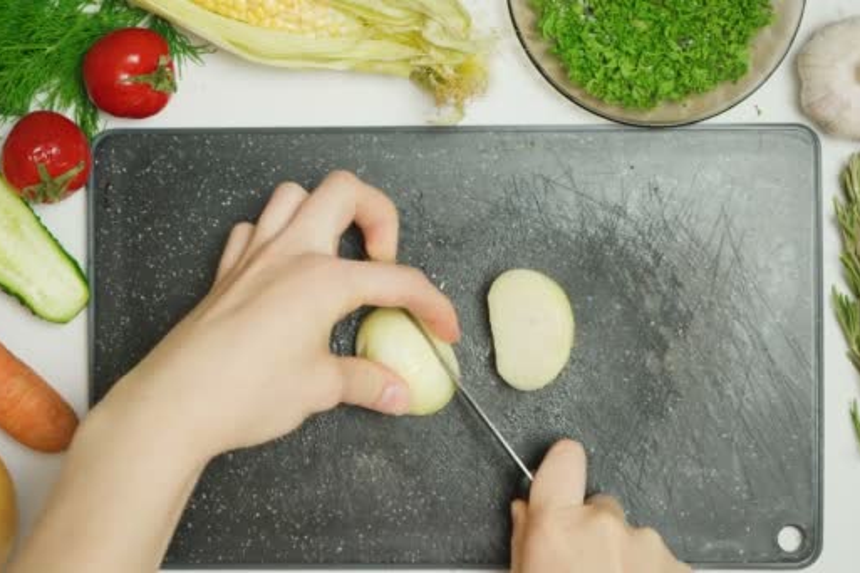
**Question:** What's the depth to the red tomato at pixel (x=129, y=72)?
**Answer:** 71.0 cm

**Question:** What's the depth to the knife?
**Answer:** 72.4 cm

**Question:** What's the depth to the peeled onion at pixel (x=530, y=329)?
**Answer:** 72.1 cm

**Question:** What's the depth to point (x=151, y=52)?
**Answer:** 71.4 cm

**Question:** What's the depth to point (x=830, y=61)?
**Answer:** 70.8 cm

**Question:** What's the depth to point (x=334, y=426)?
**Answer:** 73.8 cm

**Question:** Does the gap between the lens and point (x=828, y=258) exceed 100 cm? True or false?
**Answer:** false

